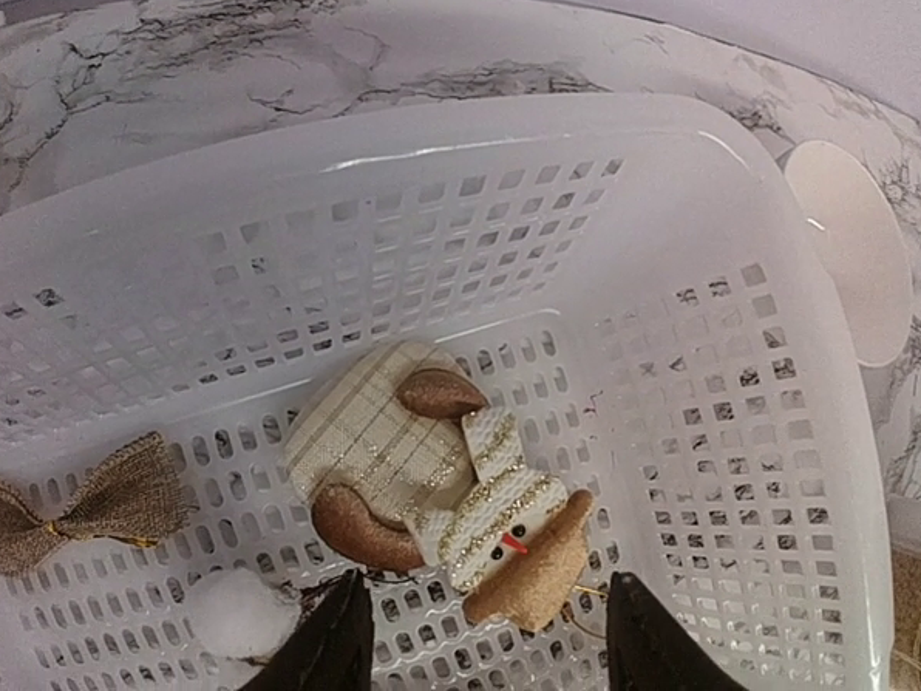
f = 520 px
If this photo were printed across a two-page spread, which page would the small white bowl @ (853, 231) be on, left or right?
right

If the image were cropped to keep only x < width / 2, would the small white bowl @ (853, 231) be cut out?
yes

